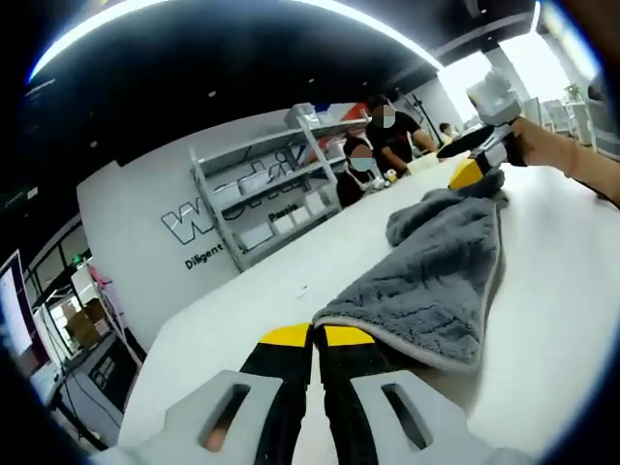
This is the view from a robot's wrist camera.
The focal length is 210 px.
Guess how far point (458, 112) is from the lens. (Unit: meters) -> 3.90 m
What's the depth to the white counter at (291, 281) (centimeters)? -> 50 cm
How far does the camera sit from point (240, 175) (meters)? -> 2.66 m
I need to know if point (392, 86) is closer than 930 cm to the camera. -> yes
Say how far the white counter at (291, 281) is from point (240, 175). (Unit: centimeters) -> 253 cm
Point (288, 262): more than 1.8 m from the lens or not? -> no
